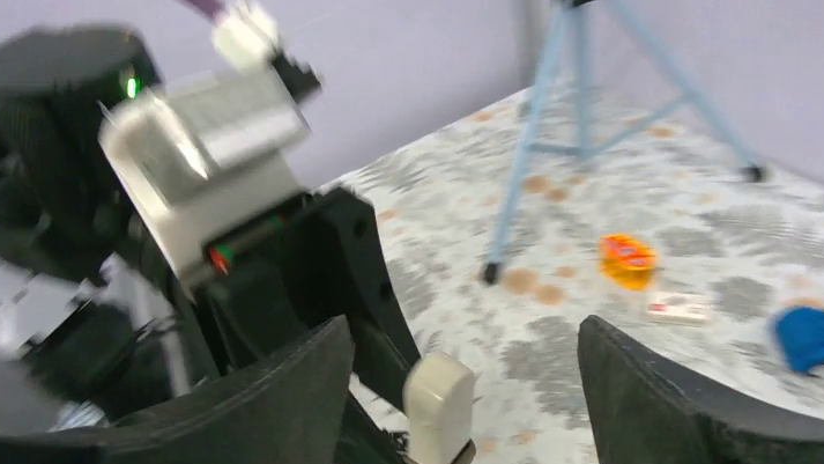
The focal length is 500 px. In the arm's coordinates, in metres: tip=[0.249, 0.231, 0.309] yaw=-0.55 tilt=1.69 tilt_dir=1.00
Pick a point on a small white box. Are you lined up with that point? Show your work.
Small white box: at (674, 306)
Where the gripper would land if it went straight down: below the image
Offset right in the image ≈ 0.153 m
Offset up in the image ≈ 0.235 m
Image right, in the arm's axes = (cos(yaw), sin(yaw)) = (cos(-0.55), sin(-0.55)) = (0.853, -0.523)
Image up, in the arm's axes = (-sin(yaw), cos(yaw)) = (0.523, 0.853)
Move = offset right × image right + offset up × image up = 0.153 × (0.853, -0.523) + 0.235 × (0.523, 0.853) = (0.253, 0.120) m
Target = tip + move = (0.249, 0.231) + (0.253, 0.120) = (0.502, 0.351) m
Distance to move = √(0.253² + 0.120²) = 0.280 m
Lined up (within 0.02 m)? 0.280 ≥ 0.02, so no
